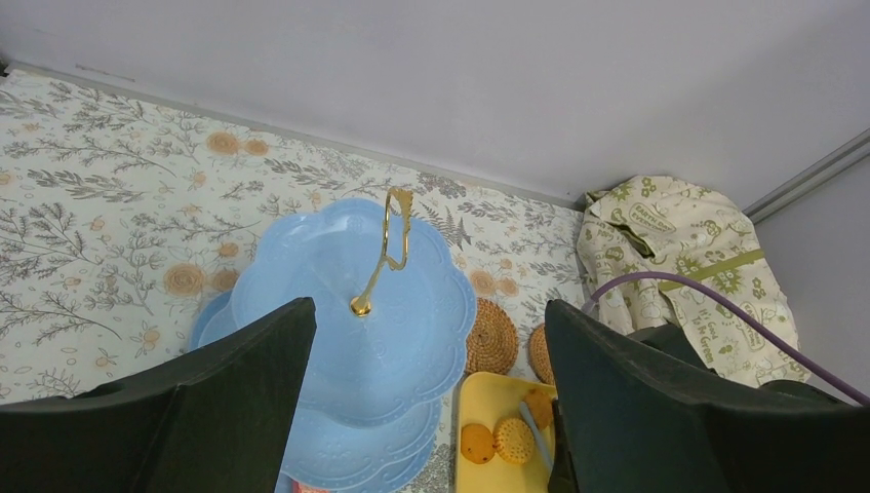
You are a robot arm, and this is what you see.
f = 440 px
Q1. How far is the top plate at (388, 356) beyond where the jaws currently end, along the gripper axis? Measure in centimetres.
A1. 5 centimetres

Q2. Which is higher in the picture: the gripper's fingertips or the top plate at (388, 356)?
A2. the gripper's fingertips

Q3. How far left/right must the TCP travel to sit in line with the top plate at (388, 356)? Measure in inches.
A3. 1 inch to the left

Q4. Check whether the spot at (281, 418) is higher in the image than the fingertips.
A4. no

